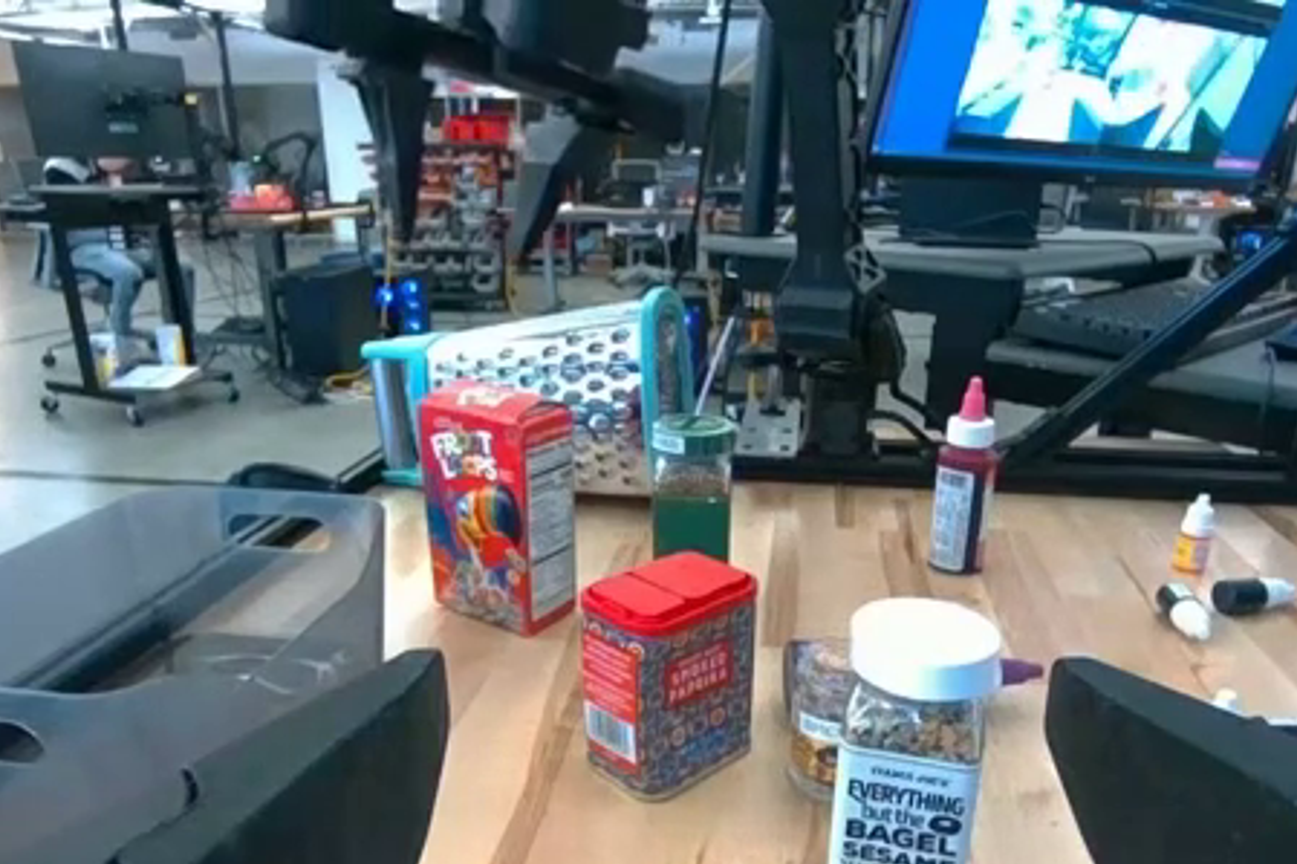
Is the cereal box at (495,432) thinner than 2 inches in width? No.
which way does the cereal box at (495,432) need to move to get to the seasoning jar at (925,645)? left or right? Right.
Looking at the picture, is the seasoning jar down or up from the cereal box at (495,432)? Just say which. Down.
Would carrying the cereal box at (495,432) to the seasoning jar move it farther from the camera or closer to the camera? Closer.
